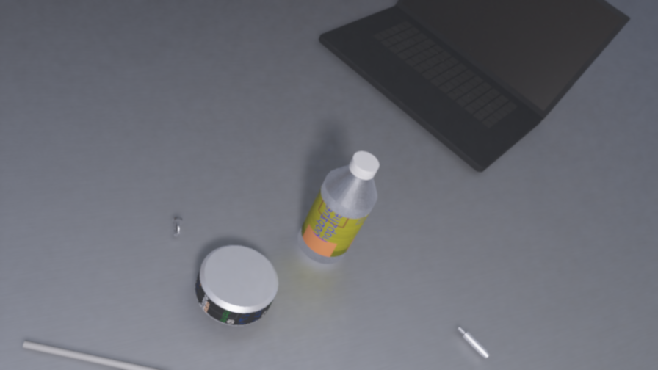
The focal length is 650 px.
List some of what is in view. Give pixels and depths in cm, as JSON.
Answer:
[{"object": "bolt", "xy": [177, 224], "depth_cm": 73.8}, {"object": "plug", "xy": [474, 342], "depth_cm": 76.9}, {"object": "can", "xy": [236, 285], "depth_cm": 67.8}, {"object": "bottle", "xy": [339, 210], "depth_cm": 71.5}]

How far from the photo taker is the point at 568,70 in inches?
44.93

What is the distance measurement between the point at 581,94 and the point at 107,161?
0.93 m

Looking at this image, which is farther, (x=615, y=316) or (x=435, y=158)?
(x=435, y=158)

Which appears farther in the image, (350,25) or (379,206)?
(350,25)

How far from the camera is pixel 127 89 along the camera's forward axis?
0.87 meters

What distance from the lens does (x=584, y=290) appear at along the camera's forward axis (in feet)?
2.98

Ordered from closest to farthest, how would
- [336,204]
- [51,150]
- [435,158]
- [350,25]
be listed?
[336,204], [51,150], [435,158], [350,25]

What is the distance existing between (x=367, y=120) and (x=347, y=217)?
0.31 metres

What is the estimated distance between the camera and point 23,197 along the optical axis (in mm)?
704

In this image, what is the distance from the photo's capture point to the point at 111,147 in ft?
2.60

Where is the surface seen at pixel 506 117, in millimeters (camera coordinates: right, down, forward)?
(304, -115, 1114)

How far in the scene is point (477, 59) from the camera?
1195 mm

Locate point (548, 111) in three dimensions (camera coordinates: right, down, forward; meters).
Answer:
(0.390, -0.131, 1.152)

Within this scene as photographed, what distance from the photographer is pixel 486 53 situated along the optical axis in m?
1.19

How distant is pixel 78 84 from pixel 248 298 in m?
0.39

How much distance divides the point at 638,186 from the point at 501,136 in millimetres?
274

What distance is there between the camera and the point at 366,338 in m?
0.73
